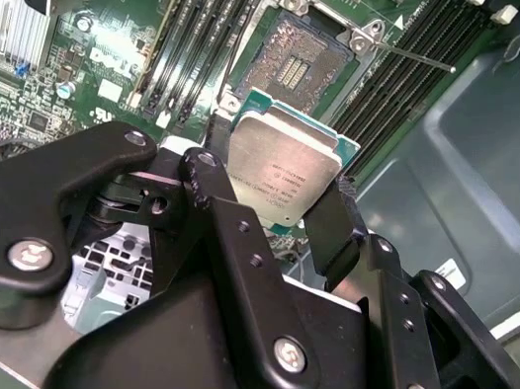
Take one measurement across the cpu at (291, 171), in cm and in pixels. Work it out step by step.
Real size ≈ 4.3 cm
Edges: (230, 135), (325, 191)
Size in pixels = √((325 - 230)² + (191 - 135)²) = 110 px
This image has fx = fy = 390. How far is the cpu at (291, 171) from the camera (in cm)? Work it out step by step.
Distance = focal length · real size / size in pixels = 390 · 4.3 / 110 = 15.2 cm
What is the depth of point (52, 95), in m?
0.253
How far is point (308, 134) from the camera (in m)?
0.141
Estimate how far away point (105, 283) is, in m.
0.246
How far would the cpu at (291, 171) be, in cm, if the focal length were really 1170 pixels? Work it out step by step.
Distance = focal length · real size / size in pixels = 1170 · 4.3 / 110 = 45.7 cm
